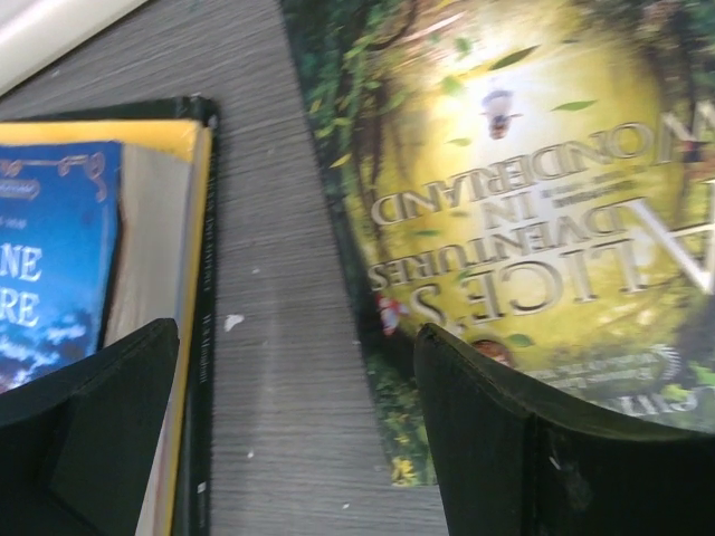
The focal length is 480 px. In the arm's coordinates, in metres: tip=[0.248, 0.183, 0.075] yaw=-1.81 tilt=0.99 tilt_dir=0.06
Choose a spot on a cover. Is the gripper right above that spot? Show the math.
Cover: pixel (546, 131)
Spot straight below the gripper: (356, 322)
Gap right in the picture ≈ 0.074 m
Gap up in the picture ≈ 0.067 m
Picture right, in the arm's axes = (cos(yaw), sin(yaw)) = (cos(-1.81), sin(-1.81)) = (-0.237, -0.972)
Picture up, in the arm's axes = (-sin(yaw), cos(yaw)) = (0.972, -0.237)
Move = gap right × picture right + gap up × picture up = 0.074 × (-0.237, -0.972) + 0.067 × (0.972, -0.237) = (0.048, -0.088) m
Goal = tip + move = (0.248, 0.183) + (0.048, -0.088) = (0.296, 0.095) m
Length of the move = √(0.048² + (-0.088)²) = 0.100 m
Lined up (within 0.02 m)? 0.100 ≥ 0.02, so no
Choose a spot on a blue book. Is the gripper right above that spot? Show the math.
Blue book: pixel (13, 233)
Spot straight below the gripper: (356, 322)
Gap right in the picture ≈ -0.130 m
Gap up in the picture ≈ 0.038 m
Picture right, in the arm's axes = (cos(yaw), sin(yaw)) = (cos(-1.81), sin(-1.81)) = (-0.237, -0.972)
Picture up, in the arm's axes = (-sin(yaw), cos(yaw)) = (0.972, -0.237)
Move = gap right × picture right + gap up × picture up = -0.130 × (-0.237, -0.972) + 0.038 × (0.972, -0.237) = (0.068, 0.117) m
Goal = tip + move = (0.248, 0.183) + (0.068, 0.117) = (0.316, 0.300) m
Length of the move = √(0.068² + 0.117²) = 0.135 m
Lined up (within 0.02 m)? 0.135 ≥ 0.02, so no
